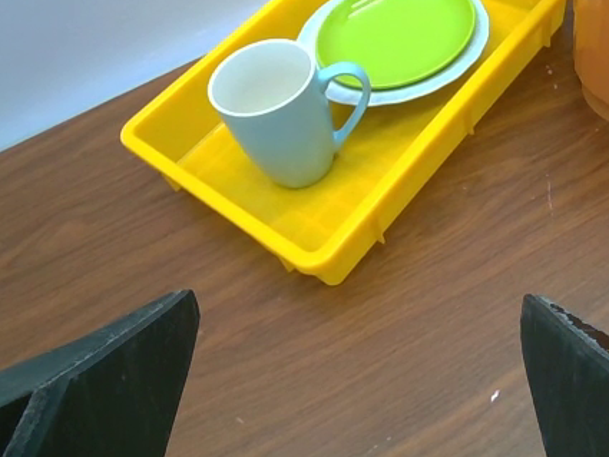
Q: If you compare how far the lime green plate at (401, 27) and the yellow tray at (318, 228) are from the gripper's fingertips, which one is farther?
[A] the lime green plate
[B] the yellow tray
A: [A]
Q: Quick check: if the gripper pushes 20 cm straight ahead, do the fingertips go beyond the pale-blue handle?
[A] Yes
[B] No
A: [B]
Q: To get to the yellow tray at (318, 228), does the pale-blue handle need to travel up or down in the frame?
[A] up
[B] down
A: [B]
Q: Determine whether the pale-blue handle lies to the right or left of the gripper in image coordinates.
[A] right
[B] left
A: [B]
